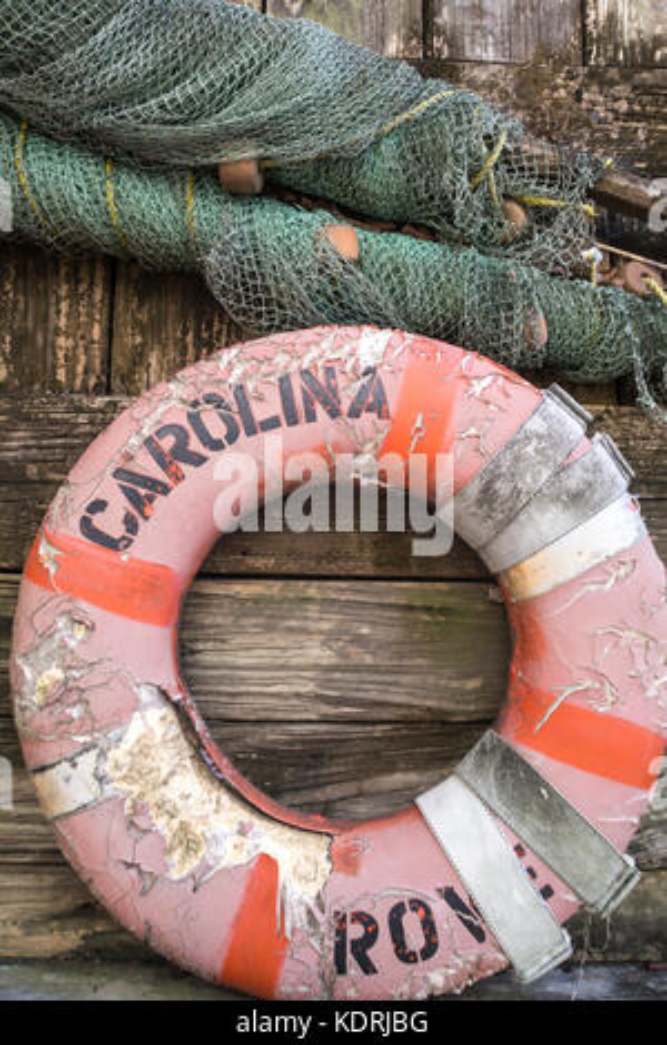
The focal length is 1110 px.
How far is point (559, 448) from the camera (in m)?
1.262
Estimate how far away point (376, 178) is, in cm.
141.3
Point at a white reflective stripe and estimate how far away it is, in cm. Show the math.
Pixel: (494, 879)
Opposite edges: (439, 785), (550, 968)
Apparent span = sqrt((550 - 439)^2 + (968 - 785)^2) = 214 px
True span: about 23.2 cm
Depth = focal length * true span / apparent span = 1110 * 23.2 / 214 = 120.3 cm
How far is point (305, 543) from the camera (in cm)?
140.7
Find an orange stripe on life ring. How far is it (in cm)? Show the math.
Pixel: (107, 579)
Opposite edges: (30, 552), (178, 603)
Apparent span = sqrt((178 - 30)^2 + (603 - 552)^2) = 157 px
True span: about 17.6 cm
Depth = focal length * true span / apparent span = 1110 * 17.6 / 157 = 124.4 cm
